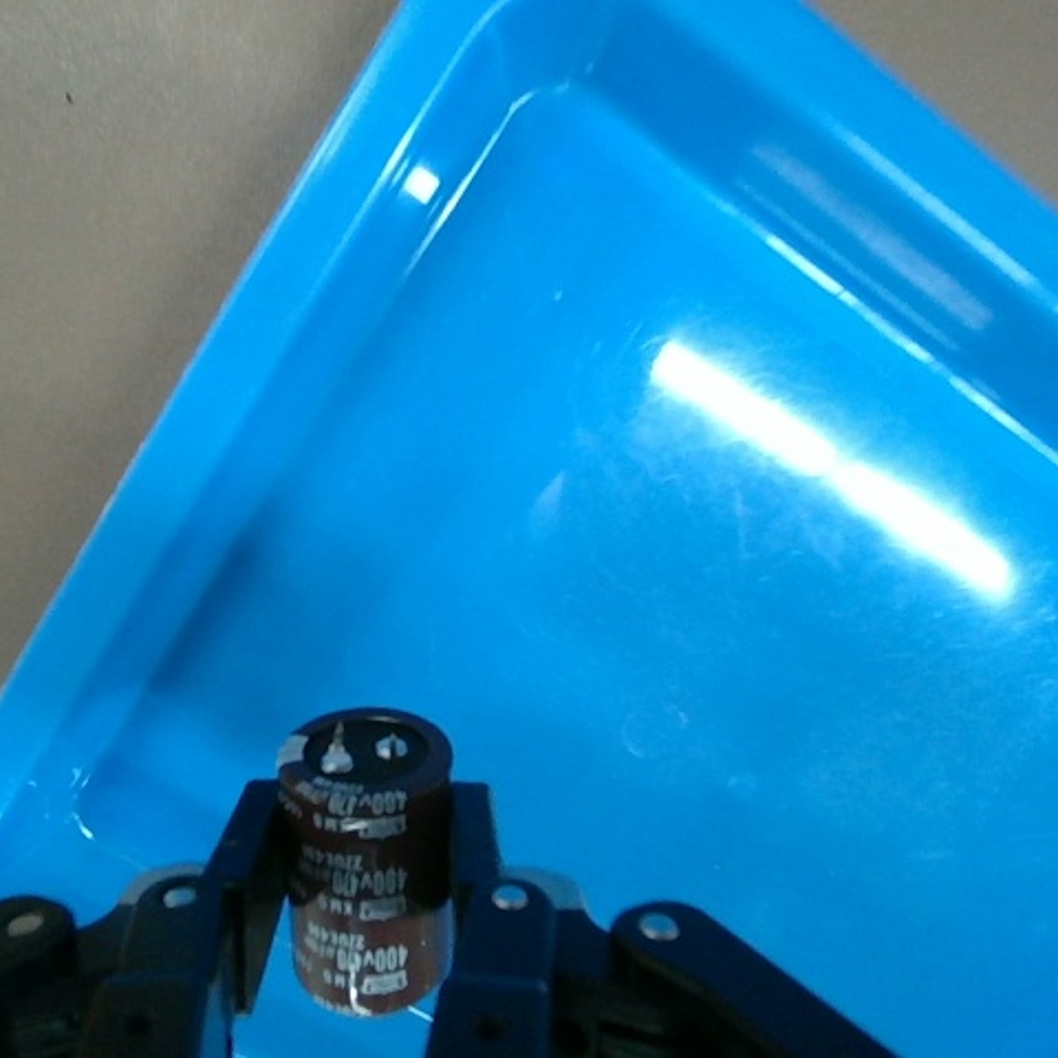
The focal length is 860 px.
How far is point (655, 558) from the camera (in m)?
0.199
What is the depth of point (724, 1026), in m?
0.092
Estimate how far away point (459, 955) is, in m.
0.106
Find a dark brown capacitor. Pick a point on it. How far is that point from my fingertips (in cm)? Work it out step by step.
Where the fingertips would meet: pixel (365, 861), depth ~ 16.4 cm
Dark brown capacitor: pixel (362, 871), depth ~ 13.3 cm
Ahead = object depth - fingertip depth = 13.3 - 16.4 = -3.1 cm
Right of the fingertips ~ 0.1 cm
Down from the fingertips ~ -1.0 cm
Distance = sqrt(ahead**2 + right**2 + down**2) = sqrt((-3.1)**2 + 0.1**2 + (-1.0)**2) = 3.3 cm
